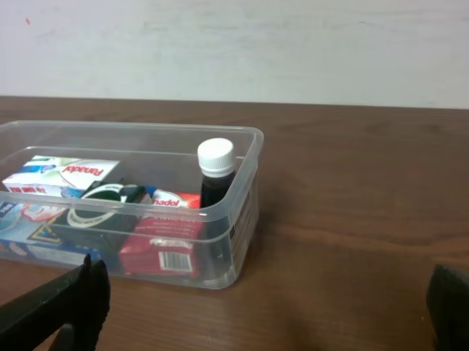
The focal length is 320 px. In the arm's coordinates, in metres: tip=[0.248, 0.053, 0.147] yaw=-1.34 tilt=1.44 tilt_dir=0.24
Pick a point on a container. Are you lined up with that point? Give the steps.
Container: at (154, 147)
Spot straight below the gripper: below the picture
Offset right in the picture ≈ -0.133 m
Offset up in the picture ≈ 0.249 m
Picture right, in the arm's axes = (cos(yaw), sin(yaw)) = (cos(-1.34), sin(-1.34)) = (0.229, -0.973)
Picture up, in the arm's axes = (-sin(yaw), cos(yaw)) = (0.973, 0.229)
Move = offset right × picture right + offset up × picture up = -0.133 × (0.229, -0.973) + 0.249 × (0.973, 0.229) = (0.212, 0.186) m
Goal = tip + move = (0.248, 0.053) + (0.212, 0.186) = (0.460, 0.239) m
Length of the move = √(0.212² + 0.186²) = 0.282 m
Lined up (within 0.02 m)? 0.282 ≥ 0.02, so no
